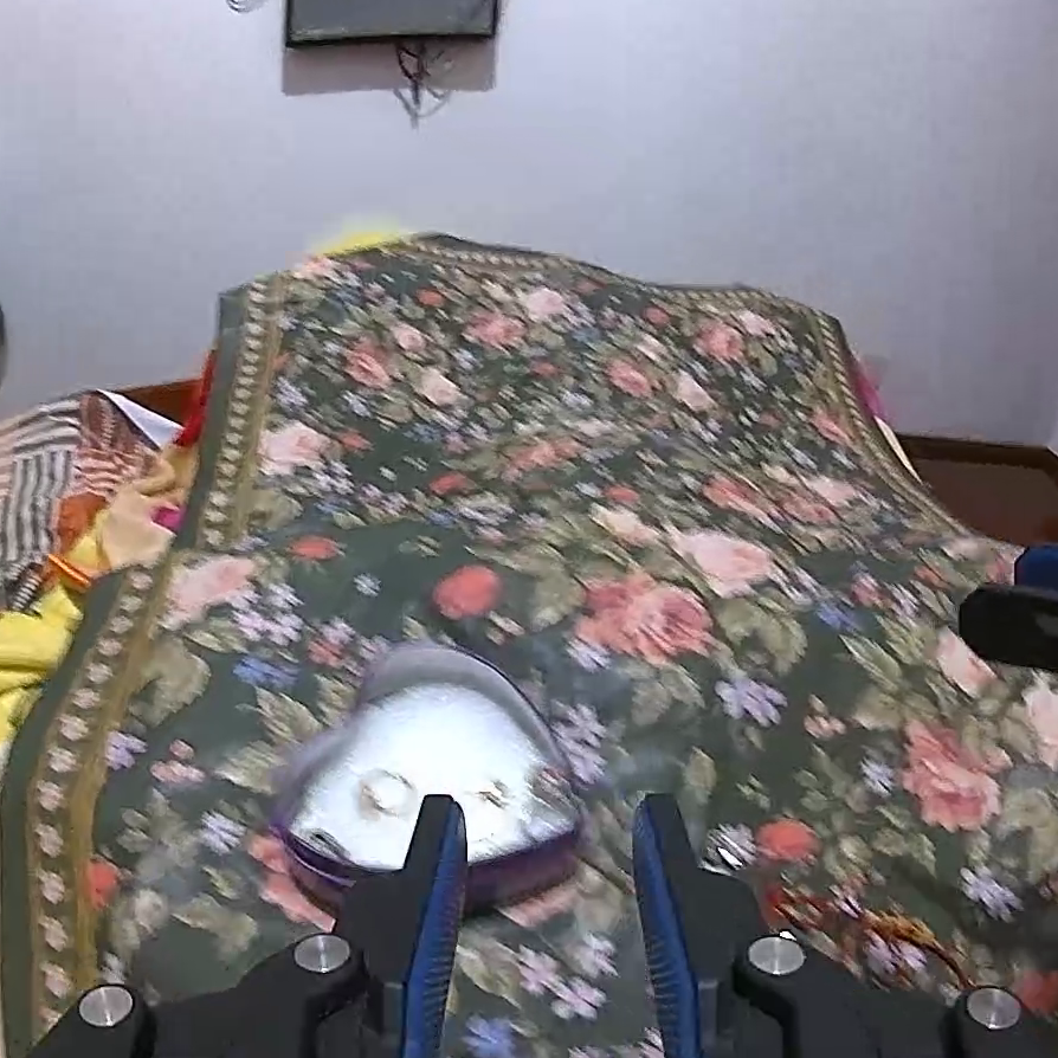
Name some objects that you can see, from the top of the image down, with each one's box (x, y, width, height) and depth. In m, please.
- purple heart-shaped box: [270, 643, 312, 268], 0.255 m
- ring: [528, 765, 44, 48], 0.231 m
- ring: [359, 769, 58, 48], 0.230 m

